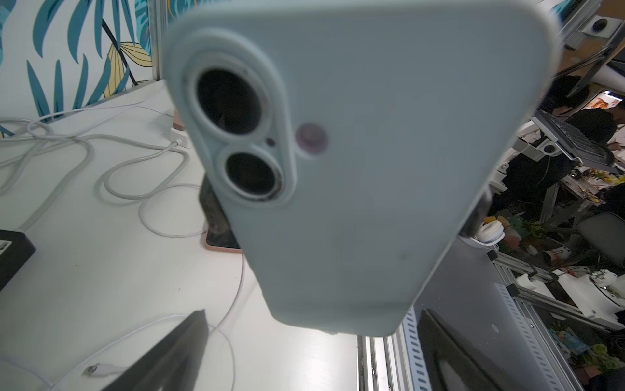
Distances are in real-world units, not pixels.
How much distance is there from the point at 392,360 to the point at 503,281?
542 millimetres

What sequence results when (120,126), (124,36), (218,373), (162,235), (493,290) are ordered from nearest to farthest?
(218,373) → (162,235) → (120,126) → (124,36) → (493,290)

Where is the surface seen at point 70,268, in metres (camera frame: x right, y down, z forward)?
(-0.341, 0.098, 0.309)

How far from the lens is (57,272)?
0.301 m

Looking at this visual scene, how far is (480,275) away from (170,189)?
0.868m

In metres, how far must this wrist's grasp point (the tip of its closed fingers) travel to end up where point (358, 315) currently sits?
0.035

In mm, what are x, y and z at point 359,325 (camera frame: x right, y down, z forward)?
(28, 71, 127)

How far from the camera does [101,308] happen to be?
0.963 feet

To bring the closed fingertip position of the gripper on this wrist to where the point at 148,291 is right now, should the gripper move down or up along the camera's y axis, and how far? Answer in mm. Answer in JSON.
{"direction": "down", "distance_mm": 84}

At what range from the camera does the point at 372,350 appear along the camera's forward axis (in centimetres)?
39.7

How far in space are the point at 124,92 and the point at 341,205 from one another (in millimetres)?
822

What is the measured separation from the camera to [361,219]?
0.067m

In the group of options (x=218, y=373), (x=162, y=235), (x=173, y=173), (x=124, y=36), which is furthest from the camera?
(x=124, y=36)

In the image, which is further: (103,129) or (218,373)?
(103,129)

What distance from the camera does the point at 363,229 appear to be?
0.070m

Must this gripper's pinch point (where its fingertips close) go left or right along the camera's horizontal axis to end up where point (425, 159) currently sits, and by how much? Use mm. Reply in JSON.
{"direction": "right", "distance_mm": 28}

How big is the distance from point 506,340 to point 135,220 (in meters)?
0.847

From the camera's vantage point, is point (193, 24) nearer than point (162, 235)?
Yes

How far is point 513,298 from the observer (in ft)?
2.134

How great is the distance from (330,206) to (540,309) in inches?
38.62

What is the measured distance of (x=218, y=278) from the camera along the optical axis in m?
0.375

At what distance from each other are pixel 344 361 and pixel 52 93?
767mm

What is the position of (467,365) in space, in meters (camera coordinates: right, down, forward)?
(0.047, 0.049, 0.066)

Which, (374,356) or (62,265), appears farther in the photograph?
(374,356)

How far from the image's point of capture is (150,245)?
0.370 metres

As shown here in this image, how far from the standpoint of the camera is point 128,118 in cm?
54.2

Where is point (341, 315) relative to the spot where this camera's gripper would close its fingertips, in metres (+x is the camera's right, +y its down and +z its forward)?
(0.016, 0.011, 0.025)
